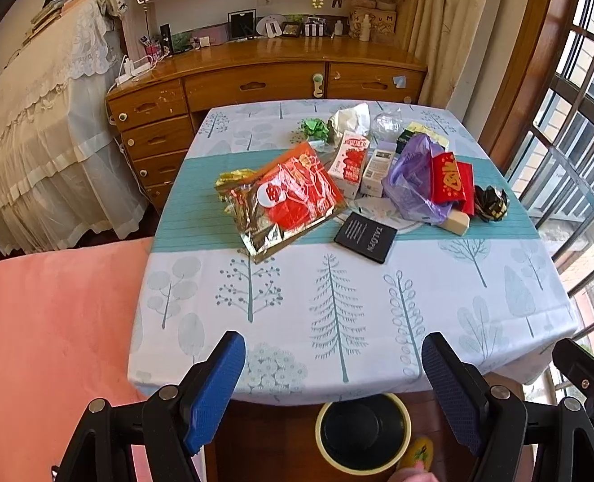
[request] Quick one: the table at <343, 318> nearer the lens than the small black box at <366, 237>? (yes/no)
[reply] yes
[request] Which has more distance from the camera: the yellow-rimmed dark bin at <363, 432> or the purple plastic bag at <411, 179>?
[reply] yellow-rimmed dark bin
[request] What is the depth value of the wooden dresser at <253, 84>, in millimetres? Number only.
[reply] 864
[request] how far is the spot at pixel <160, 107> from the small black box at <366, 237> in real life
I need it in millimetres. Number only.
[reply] 972
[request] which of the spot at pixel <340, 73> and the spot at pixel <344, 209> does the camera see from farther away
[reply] spot at pixel <340, 73>
